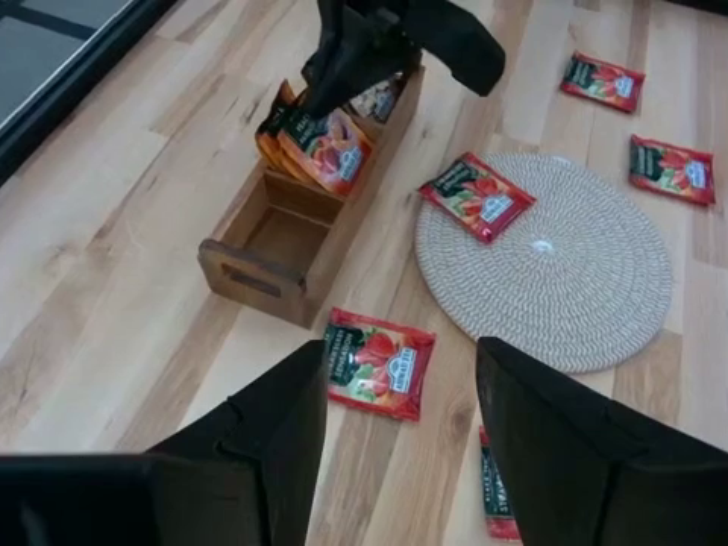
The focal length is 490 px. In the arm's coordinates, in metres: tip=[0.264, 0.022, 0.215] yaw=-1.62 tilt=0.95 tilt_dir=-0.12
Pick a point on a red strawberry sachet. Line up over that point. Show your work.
Red strawberry sachet: pixel (376, 349)
Spot straight below the gripper: (343, 516)
Gap right in the picture: about 0.020 m
Gap up in the picture: about 0.103 m
Picture right, in the arm's axes = (cos(yaw), sin(yaw)) = (cos(-1.62), sin(-1.62)) = (-0.049, -0.999)
Picture up, in the arm's axes = (-sin(yaw), cos(yaw)) = (0.999, -0.049)
Move = gap right * picture right + gap up * picture up = 0.020 * (-0.049, -0.999) + 0.103 * (0.999, -0.049) = (0.102, -0.025) m
Target = tip + move = (0.264, 0.022) + (0.102, -0.025) = (0.366, -0.003) m
Length of the move = sqrt(0.102^2 + (-0.025)^2) = 0.105 m
Lined up before the move (within 0.02 m)? 0.105 >= 0.02, so no
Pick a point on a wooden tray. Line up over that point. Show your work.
Wooden tray: pixel (258, 241)
Spot straight below the gripper: (343, 516)
Gap right in the picture: about -0.069 m
Gap up in the picture: about 0.186 m
Picture right, in the arm's axes = (cos(yaw), sin(yaw)) = (cos(-1.62), sin(-1.62)) = (-0.049, -0.999)
Picture up, in the arm's axes = (-sin(yaw), cos(yaw)) = (0.999, -0.049)
Move = gap right * picture right + gap up * picture up = -0.069 * (-0.049, -0.999) + 0.186 * (0.999, -0.049) = (0.189, 0.060) m
Target = tip + move = (0.264, 0.022) + (0.189, 0.060) = (0.453, 0.082) m
Length of the move = sqrt(0.189^2 + 0.060^2) = 0.198 m
Lined up before the move (within 0.02 m)? 0.198 >= 0.02, so no
